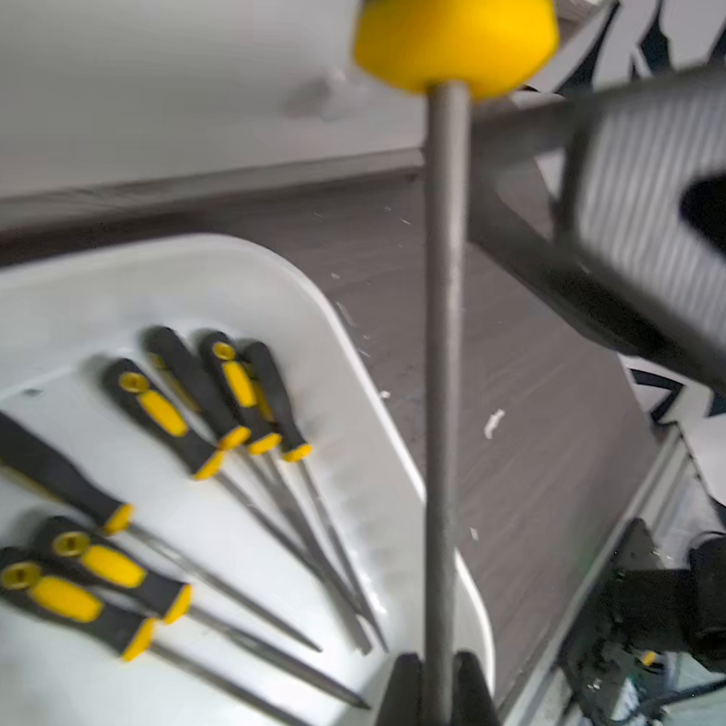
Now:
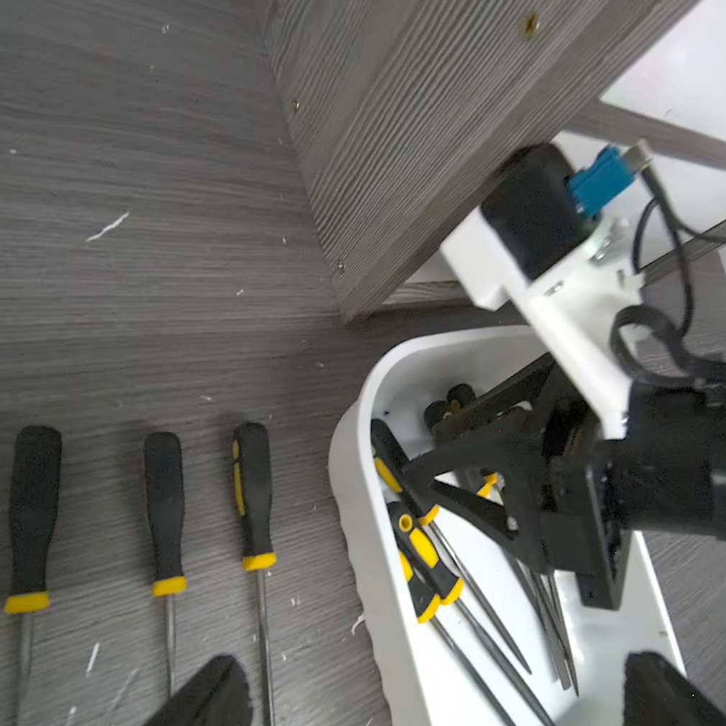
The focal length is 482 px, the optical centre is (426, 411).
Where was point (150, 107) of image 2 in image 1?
out of view
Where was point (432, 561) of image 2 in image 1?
[134, 578]
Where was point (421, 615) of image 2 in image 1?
[125, 652]
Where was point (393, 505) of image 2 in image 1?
[51, 522]
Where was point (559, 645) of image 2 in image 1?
[350, 608]
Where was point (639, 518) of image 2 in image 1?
moved
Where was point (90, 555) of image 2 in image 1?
out of view
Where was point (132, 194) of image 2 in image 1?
out of view
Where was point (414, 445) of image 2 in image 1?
[91, 425]
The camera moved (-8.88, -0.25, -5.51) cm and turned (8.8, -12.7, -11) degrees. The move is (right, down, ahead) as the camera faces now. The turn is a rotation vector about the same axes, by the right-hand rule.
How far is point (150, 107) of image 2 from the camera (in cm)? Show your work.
Match in image 1: out of view, so can't triangulate
Depth ≈ 25.2 cm
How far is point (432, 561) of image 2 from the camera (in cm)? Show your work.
Match in image 1: (134, 578)
Lens distortion: small, but non-square pixels can throw off triangulation
Depth ≈ 25.4 cm
